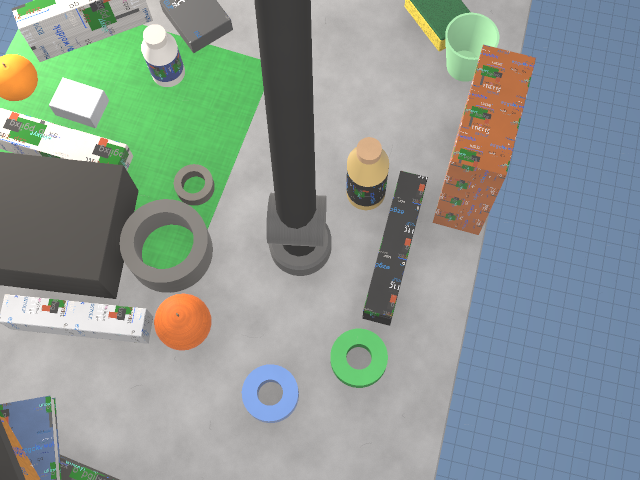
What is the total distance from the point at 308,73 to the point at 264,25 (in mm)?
77

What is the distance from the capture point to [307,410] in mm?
1082

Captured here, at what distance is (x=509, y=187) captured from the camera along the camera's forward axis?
2086 millimetres

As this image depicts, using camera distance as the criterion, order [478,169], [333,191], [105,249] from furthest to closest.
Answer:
[333,191] > [105,249] > [478,169]

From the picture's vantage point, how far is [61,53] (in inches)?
49.08

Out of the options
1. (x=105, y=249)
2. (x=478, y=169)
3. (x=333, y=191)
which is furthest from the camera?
(x=333, y=191)

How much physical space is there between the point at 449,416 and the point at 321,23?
100.3cm

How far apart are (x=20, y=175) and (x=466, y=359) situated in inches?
45.91

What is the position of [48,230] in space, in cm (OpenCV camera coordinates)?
(-33.3, -1.2, 107.2)

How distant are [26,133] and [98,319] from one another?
0.925 feet

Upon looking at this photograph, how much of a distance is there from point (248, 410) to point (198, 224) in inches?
9.52

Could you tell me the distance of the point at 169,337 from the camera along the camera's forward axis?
106.0 centimetres

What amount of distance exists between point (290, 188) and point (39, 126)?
422 mm

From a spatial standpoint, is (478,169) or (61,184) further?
(61,184)

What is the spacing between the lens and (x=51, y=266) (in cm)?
105.7

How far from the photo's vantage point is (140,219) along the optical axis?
1115 millimetres

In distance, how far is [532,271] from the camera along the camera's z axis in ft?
6.624

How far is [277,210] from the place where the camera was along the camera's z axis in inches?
39.81

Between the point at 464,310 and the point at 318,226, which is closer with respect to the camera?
the point at 318,226

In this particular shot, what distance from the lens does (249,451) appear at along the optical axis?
42.05 inches

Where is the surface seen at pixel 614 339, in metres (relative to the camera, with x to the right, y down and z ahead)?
(0.662, 0.224, 1.965)

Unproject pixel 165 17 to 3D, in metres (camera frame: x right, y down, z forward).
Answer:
(-0.224, -0.322, 1.266)
